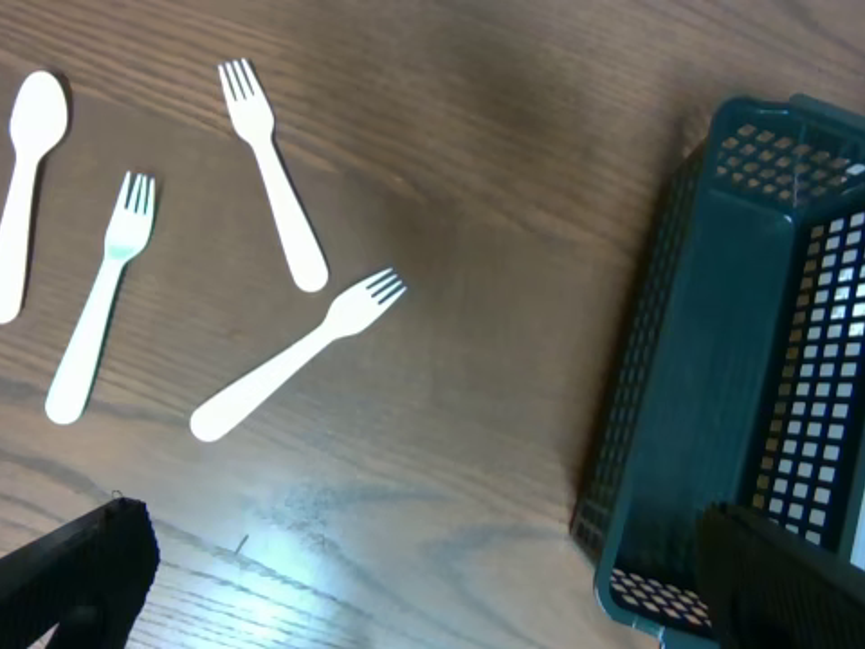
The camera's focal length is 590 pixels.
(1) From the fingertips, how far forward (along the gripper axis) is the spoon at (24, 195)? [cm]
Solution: roughly 29.6 cm
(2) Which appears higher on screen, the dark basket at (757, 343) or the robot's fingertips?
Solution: the dark basket at (757, 343)
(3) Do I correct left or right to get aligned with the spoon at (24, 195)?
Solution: left
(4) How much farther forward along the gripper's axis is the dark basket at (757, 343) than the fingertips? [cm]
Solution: roughly 28.5 cm
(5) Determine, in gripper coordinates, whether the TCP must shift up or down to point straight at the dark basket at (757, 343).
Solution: down
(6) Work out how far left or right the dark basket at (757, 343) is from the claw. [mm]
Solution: right 234 mm
